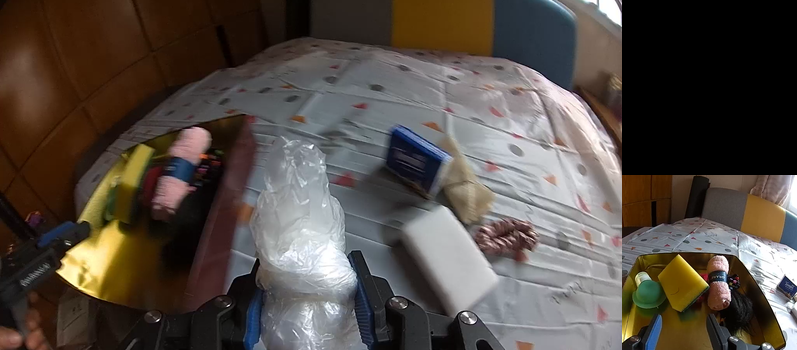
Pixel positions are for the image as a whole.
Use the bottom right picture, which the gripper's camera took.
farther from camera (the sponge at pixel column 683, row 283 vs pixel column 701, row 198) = pixel column 701, row 198
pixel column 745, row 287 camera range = 28 cm
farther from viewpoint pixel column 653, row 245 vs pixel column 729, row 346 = pixel column 653, row 245
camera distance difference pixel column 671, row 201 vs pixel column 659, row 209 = 20 cm
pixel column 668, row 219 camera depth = 134 cm
